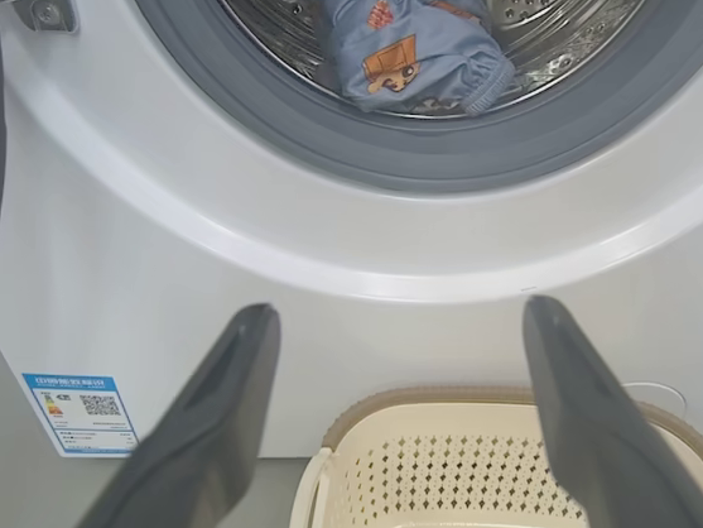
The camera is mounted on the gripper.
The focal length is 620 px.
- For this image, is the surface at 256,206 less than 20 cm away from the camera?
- no
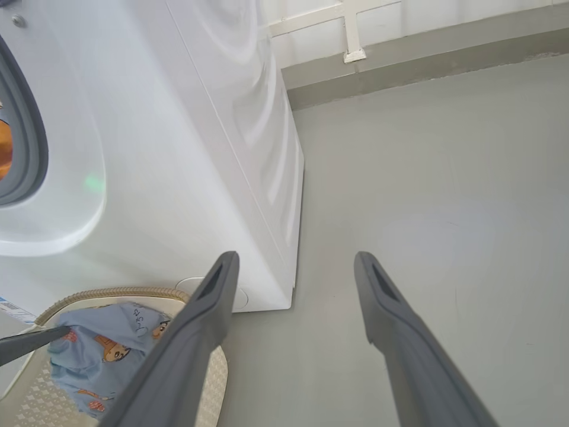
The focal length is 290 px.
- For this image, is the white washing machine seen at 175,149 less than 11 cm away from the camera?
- no
